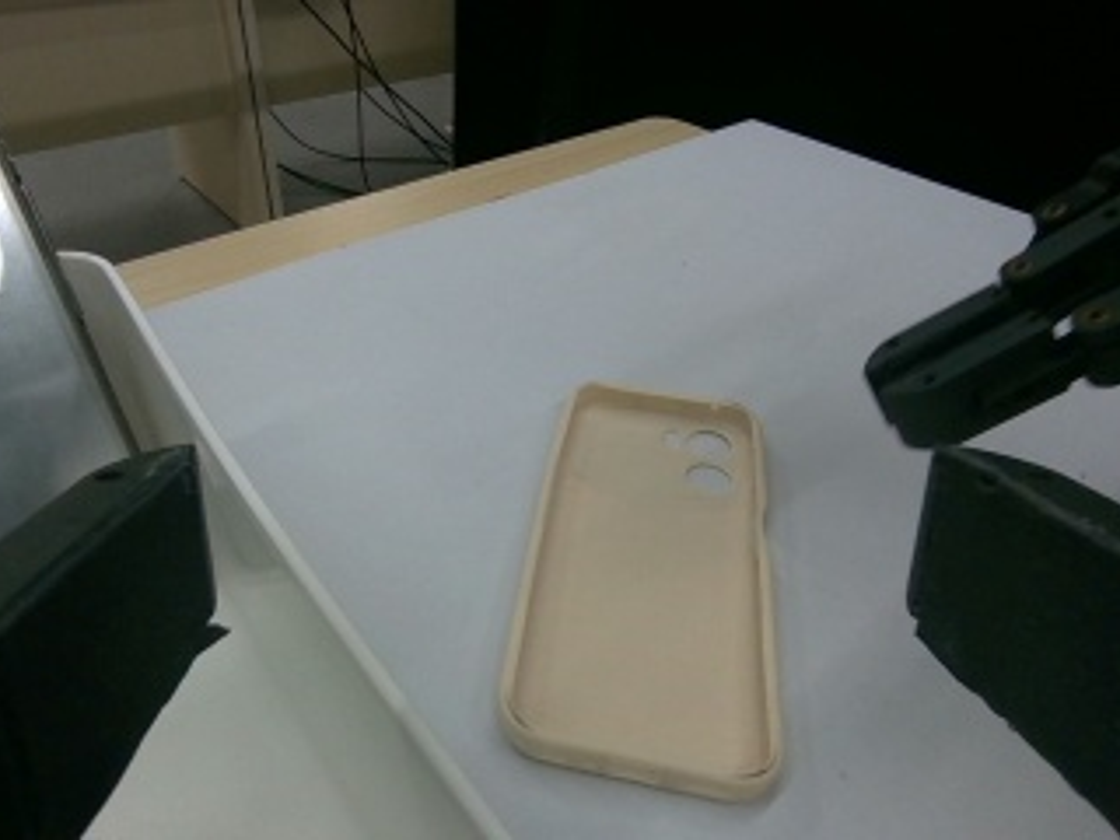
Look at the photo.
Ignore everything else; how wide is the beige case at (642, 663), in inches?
3.3
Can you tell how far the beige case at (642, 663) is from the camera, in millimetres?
240
